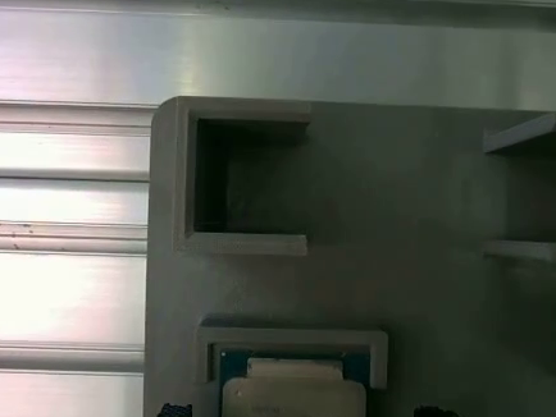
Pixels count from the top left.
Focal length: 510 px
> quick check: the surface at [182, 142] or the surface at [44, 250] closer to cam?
The surface at [182, 142]
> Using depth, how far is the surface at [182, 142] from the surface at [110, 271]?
6 centimetres
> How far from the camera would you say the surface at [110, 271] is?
17 centimetres
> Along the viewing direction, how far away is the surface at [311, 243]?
16 centimetres
